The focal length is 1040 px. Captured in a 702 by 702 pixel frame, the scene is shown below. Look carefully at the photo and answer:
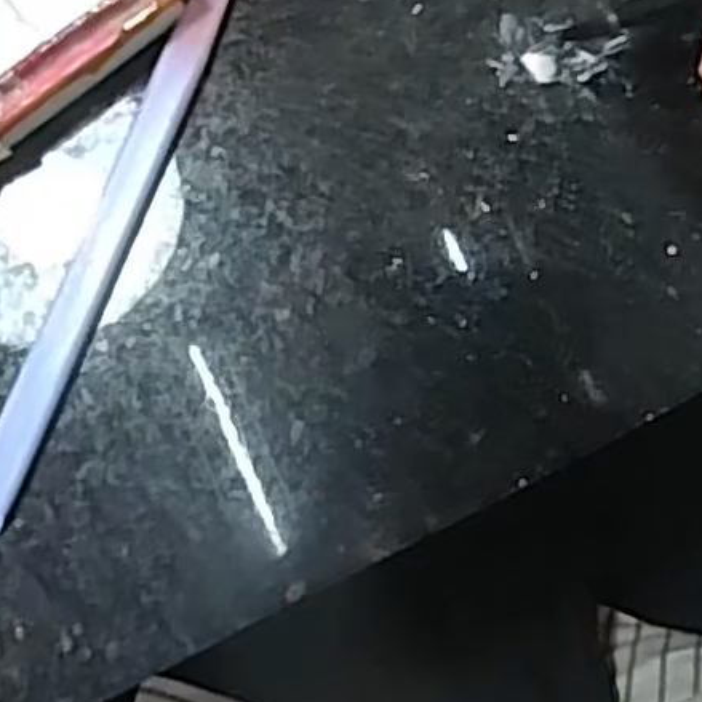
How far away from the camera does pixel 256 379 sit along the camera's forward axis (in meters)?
0.23

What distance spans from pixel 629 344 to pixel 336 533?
0.07 m

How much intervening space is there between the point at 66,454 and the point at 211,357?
0.114 feet

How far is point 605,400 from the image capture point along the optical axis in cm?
22.6

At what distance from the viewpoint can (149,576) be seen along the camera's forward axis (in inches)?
9.17

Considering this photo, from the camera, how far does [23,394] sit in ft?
0.76

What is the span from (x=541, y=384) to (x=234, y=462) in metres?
0.07

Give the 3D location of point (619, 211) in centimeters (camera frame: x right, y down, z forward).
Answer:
(6.0, -3.1, 22.5)

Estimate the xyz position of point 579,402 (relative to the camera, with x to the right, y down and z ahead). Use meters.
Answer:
(0.050, 0.011, 0.227)

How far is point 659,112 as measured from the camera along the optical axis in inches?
8.84

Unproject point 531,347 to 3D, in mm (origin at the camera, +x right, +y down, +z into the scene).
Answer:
(40, -1, 227)

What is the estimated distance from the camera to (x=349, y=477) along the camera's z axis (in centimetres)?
23.0

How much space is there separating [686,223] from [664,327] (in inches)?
0.94

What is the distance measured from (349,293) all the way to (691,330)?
7.5cm

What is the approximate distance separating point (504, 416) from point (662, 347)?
0.123 ft

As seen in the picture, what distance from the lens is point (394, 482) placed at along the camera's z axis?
22.9 cm

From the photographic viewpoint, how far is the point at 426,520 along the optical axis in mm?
230

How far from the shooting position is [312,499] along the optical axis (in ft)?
0.76
